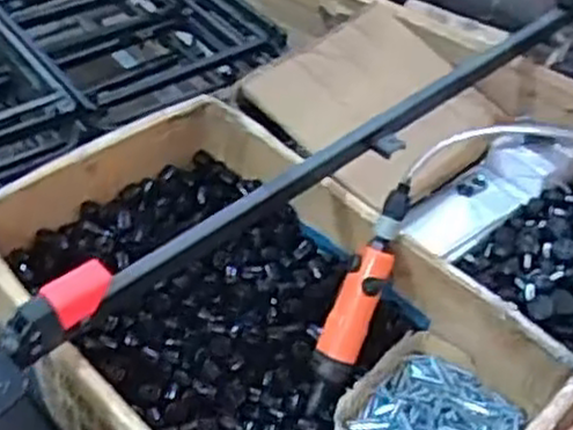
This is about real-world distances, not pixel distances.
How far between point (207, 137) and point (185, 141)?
0.028 meters

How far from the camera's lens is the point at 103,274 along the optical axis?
0.675 m

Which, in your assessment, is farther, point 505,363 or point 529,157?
point 529,157

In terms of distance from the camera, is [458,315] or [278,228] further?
[278,228]

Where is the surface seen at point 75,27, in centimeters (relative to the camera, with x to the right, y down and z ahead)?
(-67.0, -59.6, 255.1)

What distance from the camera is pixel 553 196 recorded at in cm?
102.8

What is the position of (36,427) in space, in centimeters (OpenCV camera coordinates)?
(-27.1, 22.9, 89.2)

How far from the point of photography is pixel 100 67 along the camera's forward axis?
8.066ft

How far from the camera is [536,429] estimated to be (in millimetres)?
701

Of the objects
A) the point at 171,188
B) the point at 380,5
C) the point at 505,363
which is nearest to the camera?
the point at 505,363

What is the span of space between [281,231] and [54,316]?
35.7cm

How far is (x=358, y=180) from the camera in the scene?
931mm

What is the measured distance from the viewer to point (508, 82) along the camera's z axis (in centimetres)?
105.5

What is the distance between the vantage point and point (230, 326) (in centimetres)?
88.9

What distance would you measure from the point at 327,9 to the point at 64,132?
69.5 centimetres

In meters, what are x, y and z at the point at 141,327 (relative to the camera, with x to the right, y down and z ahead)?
(-0.152, 0.117, 0.864)

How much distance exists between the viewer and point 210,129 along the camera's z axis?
99.9cm

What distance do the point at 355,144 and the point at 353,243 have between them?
0.368 feet

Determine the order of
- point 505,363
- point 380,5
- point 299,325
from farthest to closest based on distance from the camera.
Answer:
1. point 380,5
2. point 299,325
3. point 505,363

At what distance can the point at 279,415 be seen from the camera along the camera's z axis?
0.830 meters

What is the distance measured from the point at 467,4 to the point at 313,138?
33.8cm

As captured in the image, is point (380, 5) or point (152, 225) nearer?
point (152, 225)

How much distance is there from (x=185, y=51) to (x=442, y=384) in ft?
5.779
